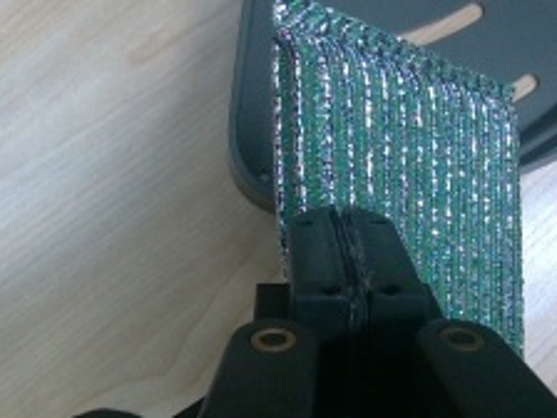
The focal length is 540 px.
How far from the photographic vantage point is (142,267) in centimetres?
22.2

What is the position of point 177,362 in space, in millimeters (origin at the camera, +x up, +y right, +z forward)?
(-63, -41, 219)

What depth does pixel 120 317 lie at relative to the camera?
21.9cm

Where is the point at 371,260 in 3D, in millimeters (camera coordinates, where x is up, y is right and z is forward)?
(-9, 16, 93)

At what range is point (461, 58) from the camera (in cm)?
24.1

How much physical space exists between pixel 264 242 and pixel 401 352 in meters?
0.15

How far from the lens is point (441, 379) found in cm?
6.5

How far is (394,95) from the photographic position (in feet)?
0.51

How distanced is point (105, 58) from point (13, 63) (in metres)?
0.04

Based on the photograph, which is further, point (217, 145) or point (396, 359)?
point (217, 145)

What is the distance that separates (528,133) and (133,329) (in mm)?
190

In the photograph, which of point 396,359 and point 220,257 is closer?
point 396,359

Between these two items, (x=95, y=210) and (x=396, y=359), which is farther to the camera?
(x=95, y=210)

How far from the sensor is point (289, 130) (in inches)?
5.30

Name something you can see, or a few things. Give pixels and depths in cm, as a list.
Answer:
- rack (506, 13): 24.5 cm

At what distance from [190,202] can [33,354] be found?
0.287 ft

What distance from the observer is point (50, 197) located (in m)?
0.22

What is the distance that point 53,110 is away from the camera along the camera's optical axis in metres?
0.22
